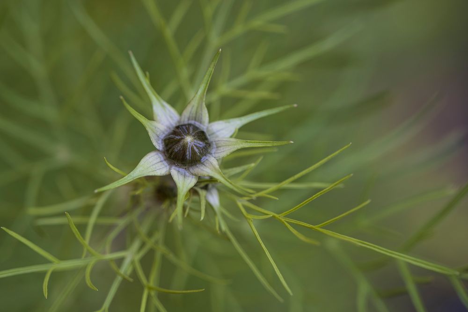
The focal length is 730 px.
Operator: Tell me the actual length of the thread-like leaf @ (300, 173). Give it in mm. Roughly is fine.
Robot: 17
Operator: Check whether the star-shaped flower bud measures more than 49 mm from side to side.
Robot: nope
